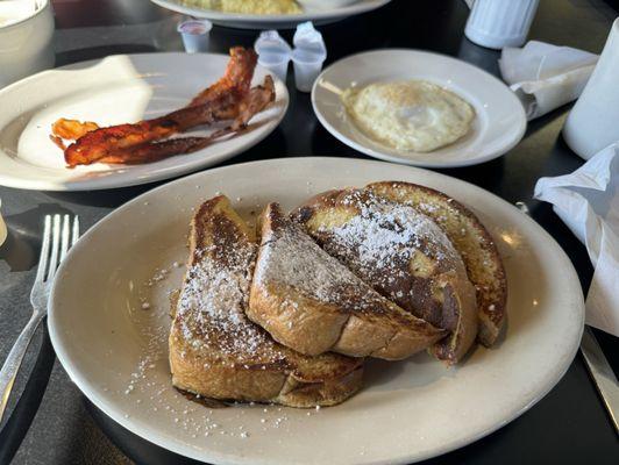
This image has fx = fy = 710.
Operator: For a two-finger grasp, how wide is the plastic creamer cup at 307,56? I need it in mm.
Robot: 29
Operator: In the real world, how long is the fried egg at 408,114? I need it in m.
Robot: 0.104
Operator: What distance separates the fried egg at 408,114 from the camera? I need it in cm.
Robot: 57.6
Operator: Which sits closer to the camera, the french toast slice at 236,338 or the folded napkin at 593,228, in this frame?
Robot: french toast slice
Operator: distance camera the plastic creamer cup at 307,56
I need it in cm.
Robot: 61.3
